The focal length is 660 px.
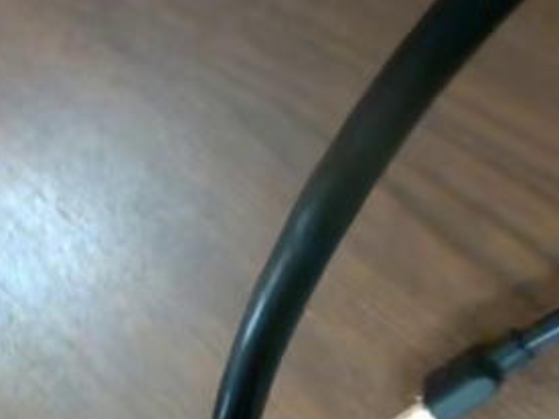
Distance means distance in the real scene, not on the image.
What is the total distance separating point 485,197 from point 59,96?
0.488 feet

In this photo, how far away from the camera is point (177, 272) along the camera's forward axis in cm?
21.2

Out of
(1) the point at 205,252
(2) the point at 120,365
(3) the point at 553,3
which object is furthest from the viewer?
(2) the point at 120,365

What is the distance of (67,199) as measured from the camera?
0.765 feet

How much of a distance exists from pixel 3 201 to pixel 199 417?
11.7cm

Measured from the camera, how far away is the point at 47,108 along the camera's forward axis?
235 mm

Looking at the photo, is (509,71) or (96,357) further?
(96,357)

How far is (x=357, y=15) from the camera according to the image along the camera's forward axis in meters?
0.18

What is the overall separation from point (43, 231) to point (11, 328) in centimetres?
4.7

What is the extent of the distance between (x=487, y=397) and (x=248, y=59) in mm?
111

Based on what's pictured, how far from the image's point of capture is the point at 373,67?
17.6 centimetres

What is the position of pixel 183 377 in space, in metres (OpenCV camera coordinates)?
(-0.032, 0.056, 0.214)

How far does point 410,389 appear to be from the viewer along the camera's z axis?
0.18 meters

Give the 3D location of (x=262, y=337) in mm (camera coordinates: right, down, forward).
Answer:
(-2, 15, 79)

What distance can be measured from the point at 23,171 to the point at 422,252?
153mm

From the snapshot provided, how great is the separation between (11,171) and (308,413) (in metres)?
0.15

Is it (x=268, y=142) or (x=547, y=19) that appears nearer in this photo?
(x=547, y=19)

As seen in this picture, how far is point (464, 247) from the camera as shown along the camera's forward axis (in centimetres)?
16.8

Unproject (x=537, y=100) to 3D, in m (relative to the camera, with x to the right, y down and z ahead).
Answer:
(0.058, -0.024, 0.159)

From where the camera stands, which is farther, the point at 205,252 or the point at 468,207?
the point at 205,252

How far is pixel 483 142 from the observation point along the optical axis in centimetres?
16.5

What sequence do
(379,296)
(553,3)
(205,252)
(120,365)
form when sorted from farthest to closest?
(120,365) → (205,252) → (379,296) → (553,3)

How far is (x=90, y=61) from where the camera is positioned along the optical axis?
22.3cm
